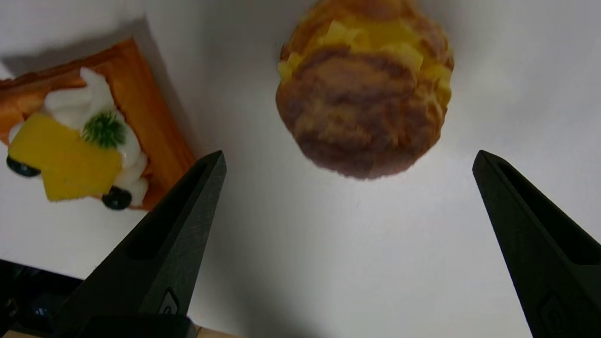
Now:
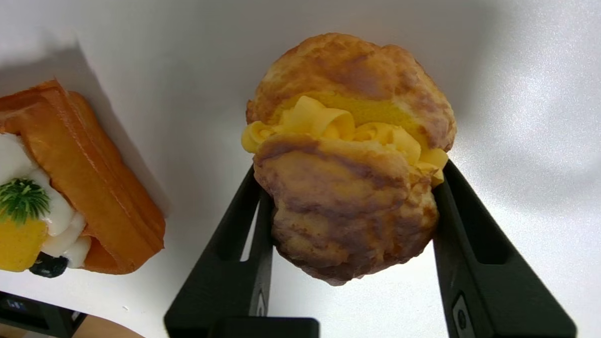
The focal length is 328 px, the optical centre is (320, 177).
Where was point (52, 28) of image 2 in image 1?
[125, 5]
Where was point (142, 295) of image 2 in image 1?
hidden
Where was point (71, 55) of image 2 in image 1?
[139, 26]
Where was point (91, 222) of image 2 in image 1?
[153, 161]
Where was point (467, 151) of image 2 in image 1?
[464, 98]
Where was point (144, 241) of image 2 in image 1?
hidden
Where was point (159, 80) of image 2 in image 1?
[207, 46]
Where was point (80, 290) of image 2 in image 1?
hidden
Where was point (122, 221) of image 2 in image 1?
[176, 163]
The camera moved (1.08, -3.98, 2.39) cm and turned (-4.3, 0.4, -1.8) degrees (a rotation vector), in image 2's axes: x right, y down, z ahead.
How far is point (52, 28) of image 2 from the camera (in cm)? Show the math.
Match in image 1: (125, 5)
Lens distortion: small
Without the rotation = (125, 5) rotated by (4.3, -0.4, 1.8) degrees = (119, -35)
Parallax in x = 119 - 52 = 67 px
Pixels from centre = 119 - 320 = -201 px
Depth = (focal length * move right - pixels from centre * move ahead) / parallax = (328 * 1.08 - (-201) * 2.39) / 67 = (354.24 - (-480.39)) / 67 = 834.63 / 67 = 12.5 cm
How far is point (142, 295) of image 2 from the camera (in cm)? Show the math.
Match in image 1: hidden, so can't triangulate
Depth by eye ~ 22.1 cm
